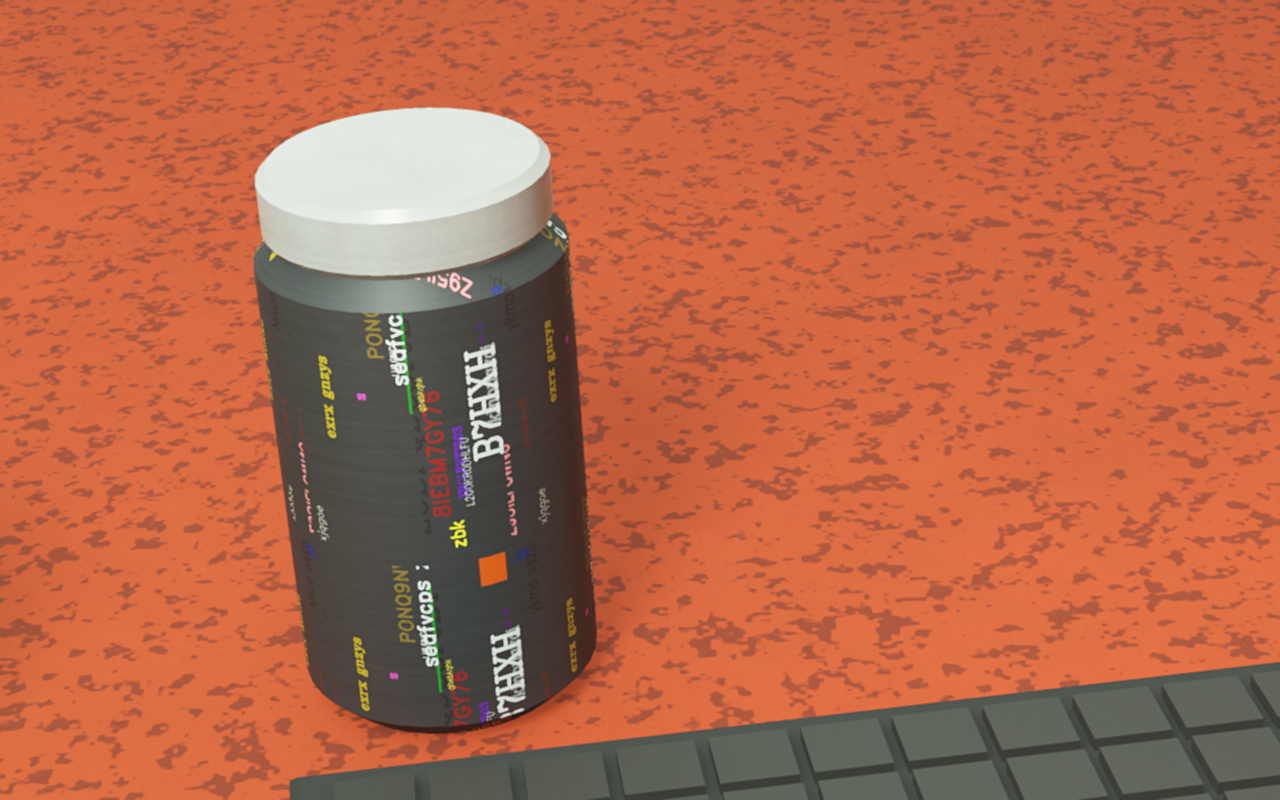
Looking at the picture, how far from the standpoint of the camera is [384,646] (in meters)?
0.527

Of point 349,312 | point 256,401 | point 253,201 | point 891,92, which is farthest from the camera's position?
point 891,92

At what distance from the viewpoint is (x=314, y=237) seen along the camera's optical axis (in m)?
0.491

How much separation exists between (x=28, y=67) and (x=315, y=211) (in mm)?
510

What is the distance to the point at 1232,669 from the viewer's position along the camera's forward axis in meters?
0.524

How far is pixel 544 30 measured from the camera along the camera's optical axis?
3.174 ft

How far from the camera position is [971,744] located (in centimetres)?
50.0

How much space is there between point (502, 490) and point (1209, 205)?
1.136 feet

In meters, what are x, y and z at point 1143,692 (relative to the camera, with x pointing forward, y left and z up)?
(0.513, -0.104, -0.060)

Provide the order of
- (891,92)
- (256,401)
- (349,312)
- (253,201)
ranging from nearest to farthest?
1. (349,312)
2. (256,401)
3. (253,201)
4. (891,92)

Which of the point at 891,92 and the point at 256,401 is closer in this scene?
the point at 256,401

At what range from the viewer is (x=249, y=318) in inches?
29.22

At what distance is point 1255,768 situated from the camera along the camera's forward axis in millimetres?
487

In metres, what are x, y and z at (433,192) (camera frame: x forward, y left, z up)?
(0.492, 0.041, 0.041)

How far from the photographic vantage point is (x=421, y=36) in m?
0.969

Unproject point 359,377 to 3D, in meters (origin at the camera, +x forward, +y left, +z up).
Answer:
(0.498, 0.056, 0.004)

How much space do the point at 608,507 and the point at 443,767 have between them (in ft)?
0.440

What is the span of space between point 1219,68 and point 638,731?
44.9 centimetres

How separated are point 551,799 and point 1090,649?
139 millimetres

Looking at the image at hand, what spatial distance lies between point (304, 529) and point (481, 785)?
7.1cm

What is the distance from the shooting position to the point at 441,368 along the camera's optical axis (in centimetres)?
49.7
